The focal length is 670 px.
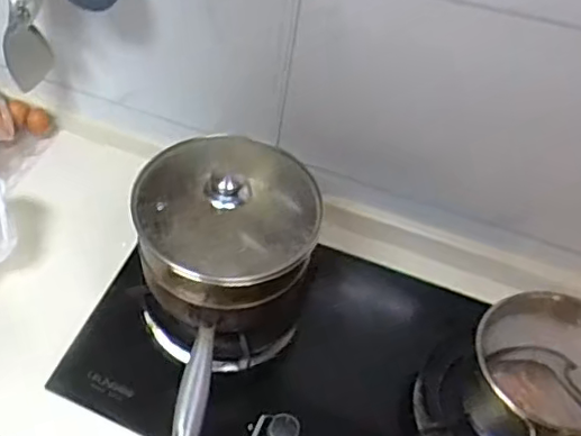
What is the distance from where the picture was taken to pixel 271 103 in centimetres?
106.2

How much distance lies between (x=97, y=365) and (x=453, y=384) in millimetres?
479

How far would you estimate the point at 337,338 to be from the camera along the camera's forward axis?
3.314 ft

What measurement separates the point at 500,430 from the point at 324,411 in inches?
9.72

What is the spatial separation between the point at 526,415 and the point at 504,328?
0.353ft

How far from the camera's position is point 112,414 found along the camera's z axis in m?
0.895

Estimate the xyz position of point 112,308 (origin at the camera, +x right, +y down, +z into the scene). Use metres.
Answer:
(-0.260, 0.132, 0.949)

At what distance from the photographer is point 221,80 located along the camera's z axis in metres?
1.084

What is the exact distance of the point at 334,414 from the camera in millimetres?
1010

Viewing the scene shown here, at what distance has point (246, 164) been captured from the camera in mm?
886

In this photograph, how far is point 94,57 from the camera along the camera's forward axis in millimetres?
1128

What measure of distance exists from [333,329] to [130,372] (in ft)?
1.000

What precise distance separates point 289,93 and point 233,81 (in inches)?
3.80

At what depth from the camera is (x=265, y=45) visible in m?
0.987

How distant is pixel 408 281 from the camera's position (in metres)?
1.168

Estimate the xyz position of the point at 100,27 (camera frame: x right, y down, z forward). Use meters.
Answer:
(-0.309, -0.307, 1.079)

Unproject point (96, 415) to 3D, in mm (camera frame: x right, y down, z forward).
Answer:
(-274, 280, 898)
